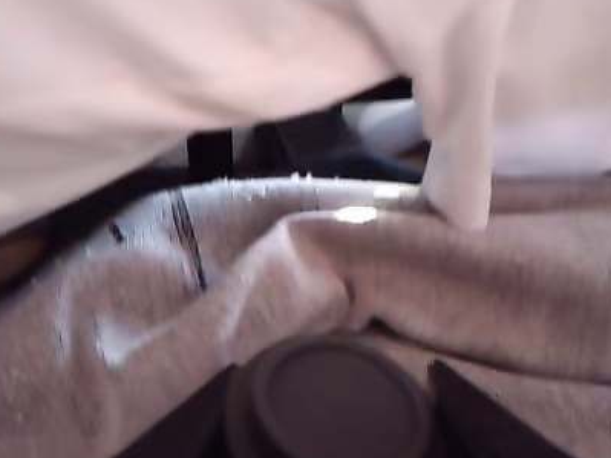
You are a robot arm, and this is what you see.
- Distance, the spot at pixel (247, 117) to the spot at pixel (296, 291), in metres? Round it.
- 0.10 m
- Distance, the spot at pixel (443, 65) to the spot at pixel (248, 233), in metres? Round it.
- 0.16 m
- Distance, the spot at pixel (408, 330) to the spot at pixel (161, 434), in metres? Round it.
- 0.33 m
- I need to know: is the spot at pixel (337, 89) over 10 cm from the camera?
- yes
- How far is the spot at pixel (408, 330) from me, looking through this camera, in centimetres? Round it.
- 42 cm
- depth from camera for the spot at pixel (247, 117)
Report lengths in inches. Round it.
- 14 in
